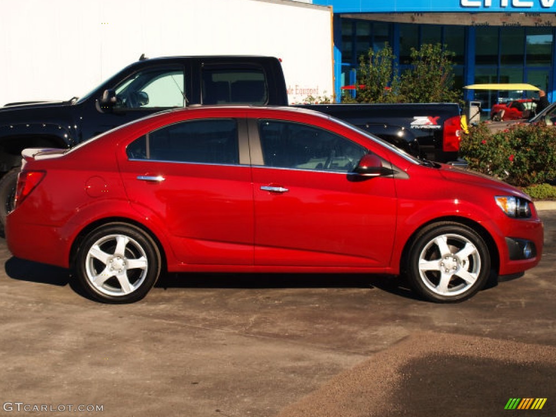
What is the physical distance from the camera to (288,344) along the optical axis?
19.6 feet

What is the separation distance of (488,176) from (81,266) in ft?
11.7

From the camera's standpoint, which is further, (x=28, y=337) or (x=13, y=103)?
(x=13, y=103)

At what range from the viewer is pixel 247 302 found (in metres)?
7.16

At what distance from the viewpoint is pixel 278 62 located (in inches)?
403

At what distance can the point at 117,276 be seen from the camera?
696 cm

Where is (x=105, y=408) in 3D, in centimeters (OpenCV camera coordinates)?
(-97, 112, 479)

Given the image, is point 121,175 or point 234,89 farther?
point 234,89

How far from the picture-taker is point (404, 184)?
6.99m

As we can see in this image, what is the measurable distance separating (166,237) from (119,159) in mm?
756

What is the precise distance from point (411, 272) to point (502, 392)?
2079 mm

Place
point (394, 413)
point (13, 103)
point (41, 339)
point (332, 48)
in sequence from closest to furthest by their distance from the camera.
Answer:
point (394, 413) → point (41, 339) → point (13, 103) → point (332, 48)

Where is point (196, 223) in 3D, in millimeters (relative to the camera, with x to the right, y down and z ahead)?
(-668, 121, 6987)

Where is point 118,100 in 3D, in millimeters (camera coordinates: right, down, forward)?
(-1851, -1253, 9880)

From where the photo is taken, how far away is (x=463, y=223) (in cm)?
706

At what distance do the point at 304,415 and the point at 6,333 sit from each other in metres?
2.60

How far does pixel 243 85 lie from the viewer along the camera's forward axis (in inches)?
399

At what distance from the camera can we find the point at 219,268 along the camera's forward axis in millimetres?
7104

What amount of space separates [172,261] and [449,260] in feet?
7.47

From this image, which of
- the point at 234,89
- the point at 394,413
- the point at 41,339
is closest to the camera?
the point at 394,413

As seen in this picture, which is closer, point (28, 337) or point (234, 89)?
point (28, 337)

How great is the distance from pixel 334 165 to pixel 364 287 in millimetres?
1281

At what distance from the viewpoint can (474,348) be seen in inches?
230
